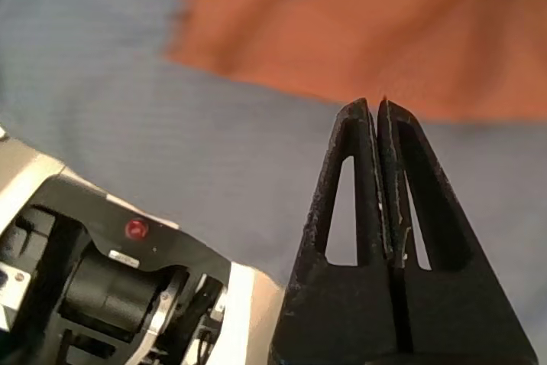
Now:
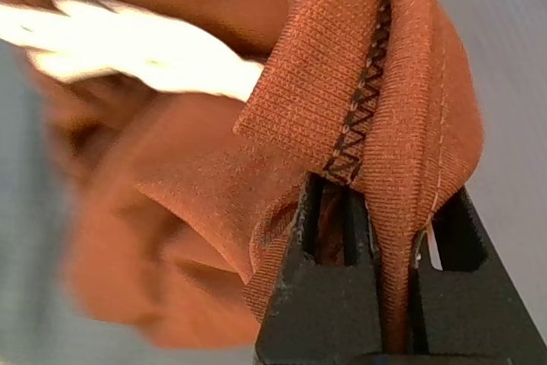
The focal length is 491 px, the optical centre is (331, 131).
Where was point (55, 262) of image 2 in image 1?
out of view
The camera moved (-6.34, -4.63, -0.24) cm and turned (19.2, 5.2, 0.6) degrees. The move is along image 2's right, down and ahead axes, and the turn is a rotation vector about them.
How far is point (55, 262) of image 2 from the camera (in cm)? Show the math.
In image 1: out of view, so can't triangulate
Estimated depth: about 26.5 cm
